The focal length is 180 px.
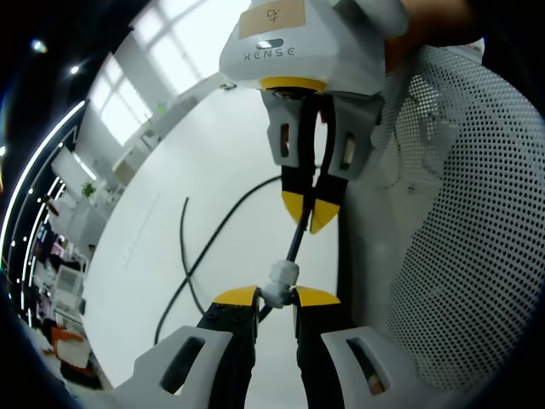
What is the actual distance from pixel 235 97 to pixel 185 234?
945 mm

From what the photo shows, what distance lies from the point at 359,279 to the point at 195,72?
298.9 centimetres

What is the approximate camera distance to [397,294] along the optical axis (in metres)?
0.160

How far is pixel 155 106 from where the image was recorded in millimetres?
2280

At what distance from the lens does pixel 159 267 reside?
1.089 feet

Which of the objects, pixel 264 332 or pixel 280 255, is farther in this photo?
pixel 280 255

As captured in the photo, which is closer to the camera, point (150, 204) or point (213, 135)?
point (150, 204)

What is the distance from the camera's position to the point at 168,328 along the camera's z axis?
9.13 inches

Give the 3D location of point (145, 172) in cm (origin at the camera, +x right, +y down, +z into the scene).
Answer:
(-74.6, -19.4, 82.4)

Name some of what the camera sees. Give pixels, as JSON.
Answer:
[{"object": "white cable gland", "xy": [280, 279]}]

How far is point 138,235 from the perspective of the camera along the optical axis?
454 millimetres

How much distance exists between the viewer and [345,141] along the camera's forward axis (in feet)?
0.345

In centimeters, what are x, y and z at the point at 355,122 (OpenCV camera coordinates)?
(4.9, -5.1, 9.4)

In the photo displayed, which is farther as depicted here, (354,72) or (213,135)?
(213,135)

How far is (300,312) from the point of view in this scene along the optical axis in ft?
0.263

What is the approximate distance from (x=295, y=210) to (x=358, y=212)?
14.0 cm

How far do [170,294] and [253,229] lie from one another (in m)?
0.213

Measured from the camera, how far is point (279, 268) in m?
0.111
